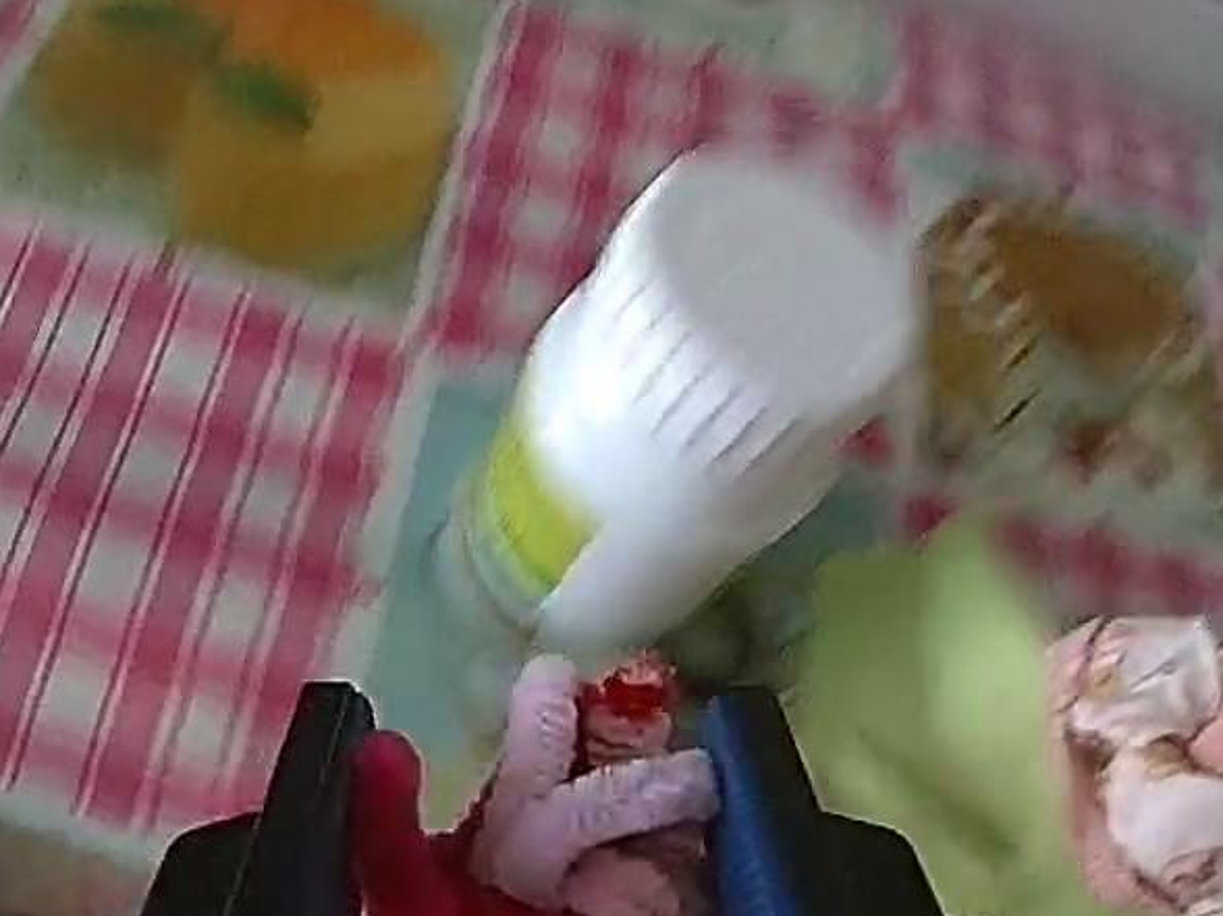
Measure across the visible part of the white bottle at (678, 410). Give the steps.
Actual size ≈ 5.5 cm
Edge pixels: (551, 318), (811, 507)
Apparent size = √((811 - 551)² + (507 - 318)²) = 321 px
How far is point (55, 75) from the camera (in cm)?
30.6
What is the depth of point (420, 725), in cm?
25.0
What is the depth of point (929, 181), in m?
0.36
